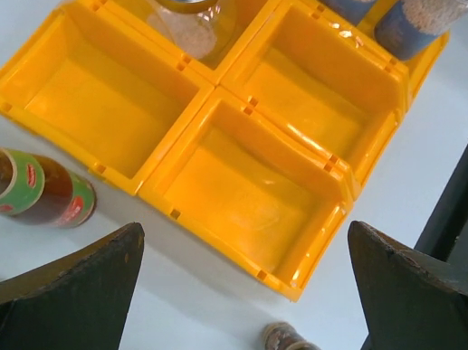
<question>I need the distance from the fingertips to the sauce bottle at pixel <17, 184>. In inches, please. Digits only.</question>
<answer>5.7</answer>
